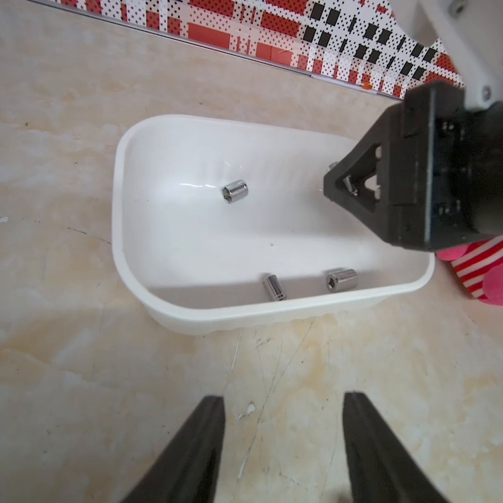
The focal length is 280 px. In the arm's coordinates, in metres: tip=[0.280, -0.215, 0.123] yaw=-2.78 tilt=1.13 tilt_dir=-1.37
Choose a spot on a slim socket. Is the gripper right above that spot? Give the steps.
Slim socket: pixel (274, 287)
Where the gripper would land: (224, 439)
Error right in the image ≈ 0.029 m
Error up in the image ≈ 0.102 m
Image right, in the arm's axes = (cos(yaw), sin(yaw)) = (cos(-2.78), sin(-2.78)) = (-0.935, -0.354)
Image up, in the arm's axes = (-sin(yaw), cos(yaw)) = (0.354, -0.935)
Move = error right × image right + error up × image up = 0.029 × (-0.935, -0.354) + 0.102 × (0.354, -0.935) = (0.009, -0.106) m
Target = tip + move = (0.280, -0.215) + (0.009, -0.106) = (0.289, -0.321) m
Length of the move = √(0.009² + (-0.106)²) = 0.106 m
Lined up (within 0.02 m)? 0.106 ≥ 0.02, so no
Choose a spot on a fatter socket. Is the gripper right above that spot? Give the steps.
Fatter socket: pixel (341, 279)
Where the gripper would land: (224, 439)
Error right in the image ≈ 0.093 m
Error up in the image ≈ 0.120 m
Image right, in the arm's axes = (cos(yaw), sin(yaw)) = (cos(-2.78), sin(-2.78)) = (-0.935, -0.354)
Image up, in the arm's axes = (-sin(yaw), cos(yaw)) = (0.354, -0.935)
Move = error right × image right + error up × image up = 0.093 × (-0.935, -0.354) + 0.120 × (0.354, -0.935) = (-0.044, -0.145) m
Target = tip + move = (0.280, -0.215) + (-0.044, -0.145) = (0.236, -0.360) m
Length of the move = √((-0.044)² + (-0.145)²) = 0.152 m
Lined up (within 0.02 m)? 0.152 ≥ 0.02, so no
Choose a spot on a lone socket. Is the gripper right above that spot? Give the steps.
Lone socket: pixel (234, 191)
Where the gripper would land: (224, 439)
Error right in the image ≈ -0.016 m (measured in the arm's xy plane; from this camera angle, the point appears right of the landing spot)
Error up in the image ≈ 0.188 m
Image right, in the arm's axes = (cos(yaw), sin(yaw)) = (cos(-2.78), sin(-2.78)) = (-0.935, -0.354)
Image up, in the arm's axes = (-sin(yaw), cos(yaw)) = (0.354, -0.935)
Move = error right × image right + error up × image up = -0.016 × (-0.935, -0.354) + 0.188 × (0.354, -0.935) = (0.082, -0.170) m
Target = tip + move = (0.280, -0.215) + (0.082, -0.170) = (0.362, -0.385) m
Length of the move = √(0.082² + (-0.170)²) = 0.189 m
Lined up (within 0.02 m)? 0.189 ≥ 0.02, so no
